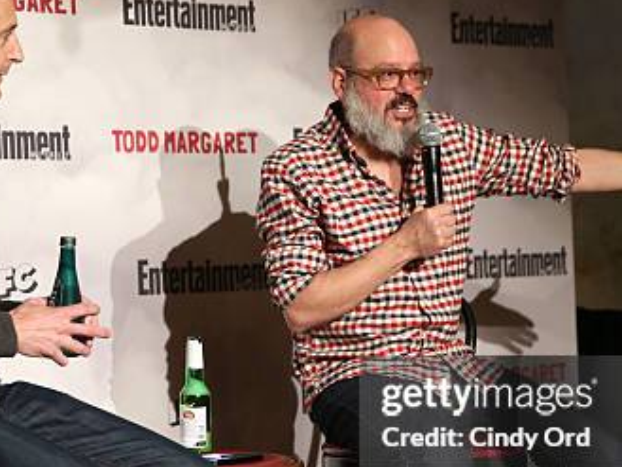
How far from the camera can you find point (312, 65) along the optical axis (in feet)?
13.5

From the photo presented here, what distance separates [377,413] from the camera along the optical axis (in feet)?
10.5

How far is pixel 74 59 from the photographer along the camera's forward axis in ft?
11.9

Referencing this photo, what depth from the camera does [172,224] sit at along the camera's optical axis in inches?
150

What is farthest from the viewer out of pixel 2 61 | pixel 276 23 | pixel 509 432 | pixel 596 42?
pixel 596 42

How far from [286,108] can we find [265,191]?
635mm

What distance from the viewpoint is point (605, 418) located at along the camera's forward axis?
16.5 ft

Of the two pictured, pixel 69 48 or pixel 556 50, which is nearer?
pixel 69 48

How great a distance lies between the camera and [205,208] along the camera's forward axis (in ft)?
12.7

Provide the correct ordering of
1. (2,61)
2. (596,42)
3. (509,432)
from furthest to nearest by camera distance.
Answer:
(596,42)
(509,432)
(2,61)

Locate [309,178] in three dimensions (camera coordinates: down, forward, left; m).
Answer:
(-0.12, 3.45, 0.00)

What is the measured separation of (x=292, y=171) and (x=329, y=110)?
0.24 m

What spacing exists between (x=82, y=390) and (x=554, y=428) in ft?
3.67

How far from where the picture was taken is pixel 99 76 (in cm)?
367

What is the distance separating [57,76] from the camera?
11.8 feet

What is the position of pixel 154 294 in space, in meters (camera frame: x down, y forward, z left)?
(0.15, 3.77, 0.39)

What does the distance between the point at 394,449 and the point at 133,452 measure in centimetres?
61

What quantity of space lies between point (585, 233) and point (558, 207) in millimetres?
1837

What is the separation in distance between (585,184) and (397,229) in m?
0.64

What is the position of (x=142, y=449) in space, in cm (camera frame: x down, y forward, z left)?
(41, 286, 32)

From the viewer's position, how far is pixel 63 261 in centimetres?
307

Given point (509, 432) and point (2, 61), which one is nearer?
point (2, 61)

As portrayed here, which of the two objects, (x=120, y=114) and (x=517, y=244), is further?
(x=517, y=244)
